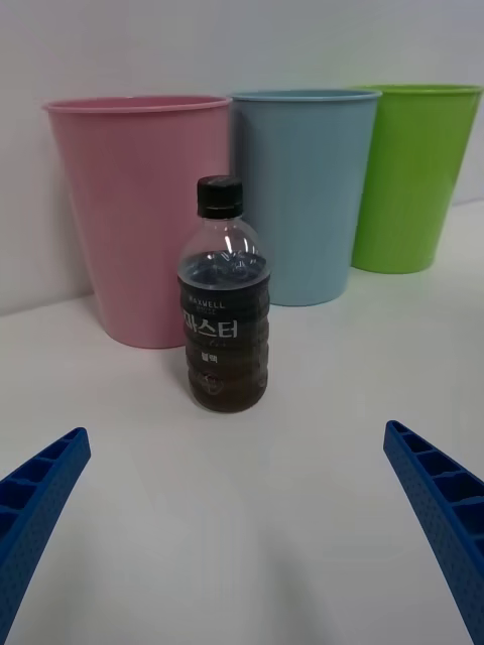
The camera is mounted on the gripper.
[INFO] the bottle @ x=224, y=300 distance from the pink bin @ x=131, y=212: 12.6 cm
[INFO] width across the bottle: 6.5 cm
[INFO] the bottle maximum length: 18.4 cm
